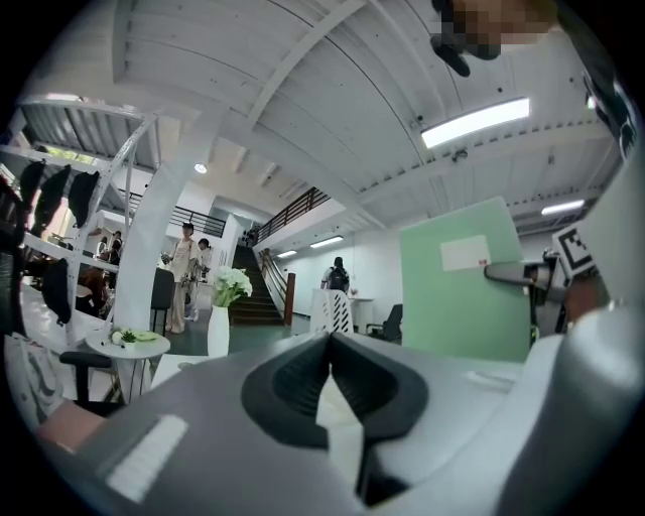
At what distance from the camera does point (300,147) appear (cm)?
Its depth is about 172.7 centimetres.
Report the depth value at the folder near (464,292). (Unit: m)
Close to 0.198 metres.
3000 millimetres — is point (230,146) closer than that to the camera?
nope
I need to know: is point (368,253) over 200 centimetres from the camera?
yep
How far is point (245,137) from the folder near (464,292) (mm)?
Around 2126 millimetres.
